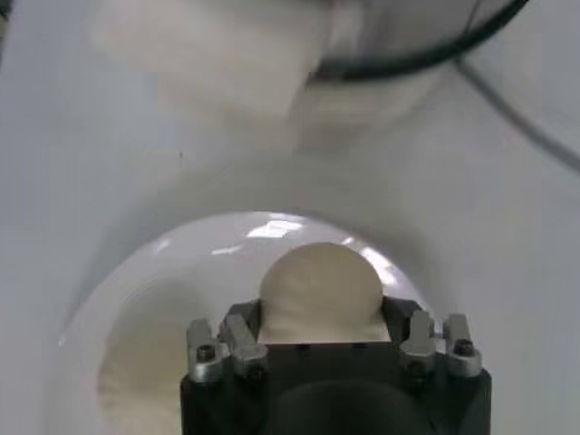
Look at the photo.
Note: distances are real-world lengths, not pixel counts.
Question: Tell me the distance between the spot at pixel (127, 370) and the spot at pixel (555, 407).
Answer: 37.0 cm

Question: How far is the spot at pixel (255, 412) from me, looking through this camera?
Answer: 12.4 cm

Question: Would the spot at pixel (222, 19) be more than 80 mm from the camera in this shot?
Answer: yep

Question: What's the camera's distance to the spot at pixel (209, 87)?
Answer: 16.3 cm

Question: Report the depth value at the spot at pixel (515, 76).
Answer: 37.5 cm

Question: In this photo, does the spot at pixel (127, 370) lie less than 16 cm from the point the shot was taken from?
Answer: nope

